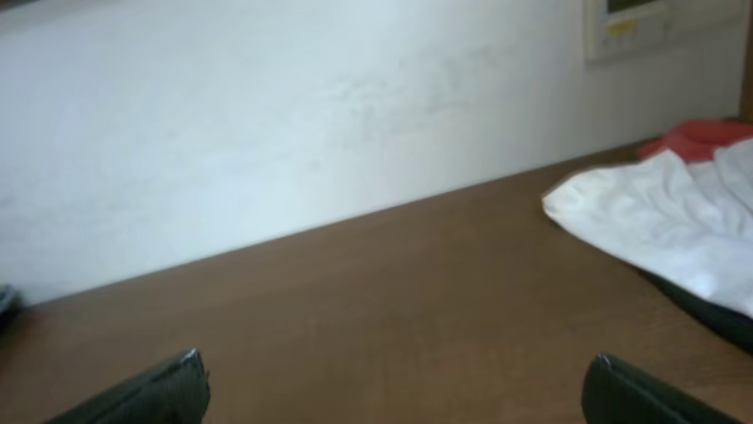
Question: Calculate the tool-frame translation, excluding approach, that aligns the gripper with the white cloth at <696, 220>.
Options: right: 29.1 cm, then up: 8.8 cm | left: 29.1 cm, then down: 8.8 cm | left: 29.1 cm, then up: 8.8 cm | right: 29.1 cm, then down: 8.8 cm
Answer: right: 29.1 cm, then down: 8.8 cm

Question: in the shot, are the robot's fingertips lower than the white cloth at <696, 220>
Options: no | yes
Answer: yes

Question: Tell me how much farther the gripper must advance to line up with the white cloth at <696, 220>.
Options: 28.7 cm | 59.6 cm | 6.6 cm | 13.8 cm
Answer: 28.7 cm

